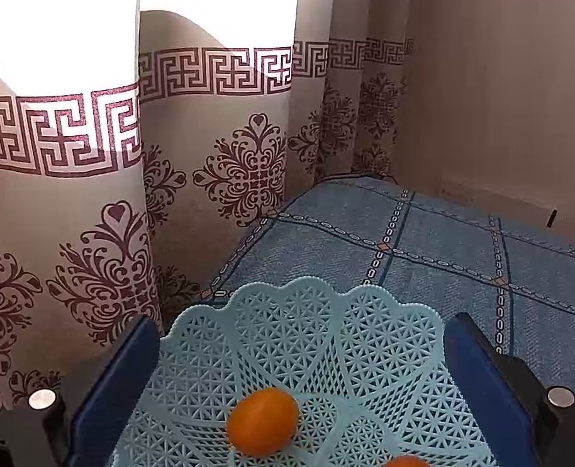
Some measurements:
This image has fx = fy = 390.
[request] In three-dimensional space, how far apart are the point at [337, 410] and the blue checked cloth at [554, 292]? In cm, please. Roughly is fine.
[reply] 28 centimeters
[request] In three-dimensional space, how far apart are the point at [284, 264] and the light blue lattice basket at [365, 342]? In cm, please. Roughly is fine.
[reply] 12 centimeters
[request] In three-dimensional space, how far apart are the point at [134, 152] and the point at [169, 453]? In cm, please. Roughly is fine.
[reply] 17 centimeters
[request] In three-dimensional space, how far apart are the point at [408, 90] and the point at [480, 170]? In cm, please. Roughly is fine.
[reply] 35 centimeters
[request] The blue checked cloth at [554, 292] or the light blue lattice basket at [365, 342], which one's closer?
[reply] The light blue lattice basket
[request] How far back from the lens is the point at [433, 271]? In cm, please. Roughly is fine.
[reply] 36 centimeters
